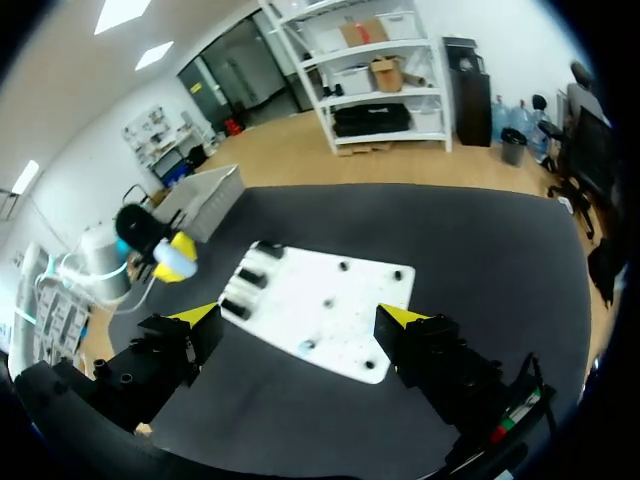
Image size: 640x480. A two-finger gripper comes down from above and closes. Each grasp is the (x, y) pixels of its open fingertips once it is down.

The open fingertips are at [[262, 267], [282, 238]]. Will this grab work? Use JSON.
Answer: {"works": true}

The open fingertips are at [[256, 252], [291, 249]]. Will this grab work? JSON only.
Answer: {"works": true}

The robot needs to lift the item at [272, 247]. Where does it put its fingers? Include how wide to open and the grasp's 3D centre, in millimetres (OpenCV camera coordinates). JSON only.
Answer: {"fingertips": [[266, 261], [278, 243]], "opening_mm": 40, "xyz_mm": [-60, 34, 372]}

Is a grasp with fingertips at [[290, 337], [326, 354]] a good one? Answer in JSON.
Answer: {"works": true}

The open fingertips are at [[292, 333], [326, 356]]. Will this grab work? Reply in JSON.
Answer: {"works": true}

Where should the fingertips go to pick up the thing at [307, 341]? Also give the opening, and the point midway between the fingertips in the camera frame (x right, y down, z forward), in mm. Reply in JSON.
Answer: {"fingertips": [[291, 340], [324, 351]], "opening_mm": 50, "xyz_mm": [1, 145, 245]}

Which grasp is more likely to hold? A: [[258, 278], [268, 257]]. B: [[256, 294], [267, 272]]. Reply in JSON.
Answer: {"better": "B", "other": "finger_hits_object"}

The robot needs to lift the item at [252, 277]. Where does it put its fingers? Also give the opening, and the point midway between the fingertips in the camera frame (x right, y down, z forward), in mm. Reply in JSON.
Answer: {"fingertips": [[250, 291], [262, 271]], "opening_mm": 41, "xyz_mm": [-84, 80, 342]}

